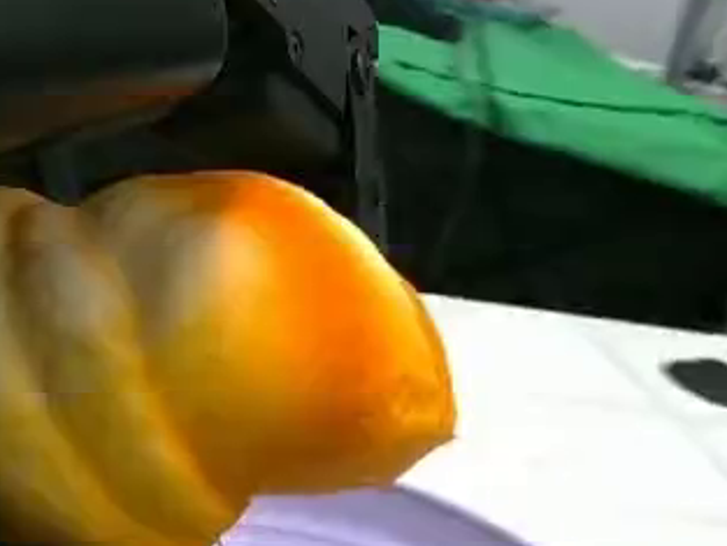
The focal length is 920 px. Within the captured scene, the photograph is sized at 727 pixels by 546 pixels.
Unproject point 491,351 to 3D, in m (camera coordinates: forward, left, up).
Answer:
(0.516, -0.069, -0.044)

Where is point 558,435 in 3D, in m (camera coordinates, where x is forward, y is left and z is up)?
(0.441, -0.090, -0.077)

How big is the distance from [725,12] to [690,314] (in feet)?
2.177

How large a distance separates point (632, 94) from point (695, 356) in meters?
0.436

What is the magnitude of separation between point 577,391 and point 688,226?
37.3 centimetres

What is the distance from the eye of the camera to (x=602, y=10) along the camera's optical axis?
196.3 centimetres

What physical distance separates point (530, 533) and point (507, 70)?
0.644m

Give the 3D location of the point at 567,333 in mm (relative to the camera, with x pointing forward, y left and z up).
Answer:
(578, -123, -38)

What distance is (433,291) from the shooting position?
800 mm

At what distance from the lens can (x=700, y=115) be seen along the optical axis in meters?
0.856

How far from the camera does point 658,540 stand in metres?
0.374

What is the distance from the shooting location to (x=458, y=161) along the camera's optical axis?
2.523 feet

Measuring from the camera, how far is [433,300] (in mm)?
573

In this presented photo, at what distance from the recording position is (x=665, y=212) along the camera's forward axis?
0.809 m

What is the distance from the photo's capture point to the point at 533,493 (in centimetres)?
38.1

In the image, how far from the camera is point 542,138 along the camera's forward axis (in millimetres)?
772

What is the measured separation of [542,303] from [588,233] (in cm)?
7.0
